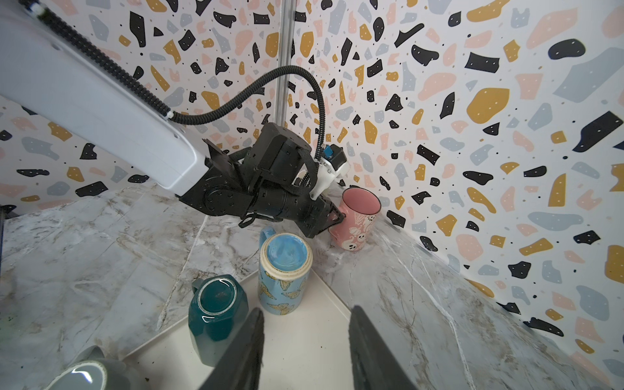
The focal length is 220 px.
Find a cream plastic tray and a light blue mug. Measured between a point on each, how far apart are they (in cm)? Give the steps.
Cream plastic tray: at (306, 358), depth ~ 34.2 cm
Light blue mug: at (284, 249), depth ~ 35.1 cm
Gap in the image plane ~ 16.0 cm
Depth gap = 35.1 - 34.2 = 0.9 cm
Distance = sqrt(gap in the image plane**2 + depth gap**2) = sqrt(16.0**2 + 0.9**2) = 16.0 cm
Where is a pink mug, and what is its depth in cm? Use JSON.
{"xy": [352, 232], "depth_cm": 47.6}
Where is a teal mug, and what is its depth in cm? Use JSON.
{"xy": [219, 306], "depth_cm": 27.1}
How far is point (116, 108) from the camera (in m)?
0.183
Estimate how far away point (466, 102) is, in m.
0.441
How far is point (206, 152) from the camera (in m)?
0.244
